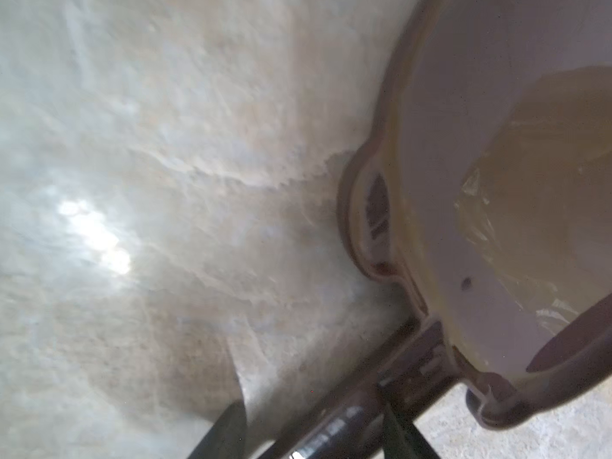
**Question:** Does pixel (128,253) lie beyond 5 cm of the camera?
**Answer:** yes

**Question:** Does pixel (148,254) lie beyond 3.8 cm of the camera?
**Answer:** yes

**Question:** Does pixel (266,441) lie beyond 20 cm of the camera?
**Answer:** no

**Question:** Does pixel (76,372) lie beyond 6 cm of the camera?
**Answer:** yes

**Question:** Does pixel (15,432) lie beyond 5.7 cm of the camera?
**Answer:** yes

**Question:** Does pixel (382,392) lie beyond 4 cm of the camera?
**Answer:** yes

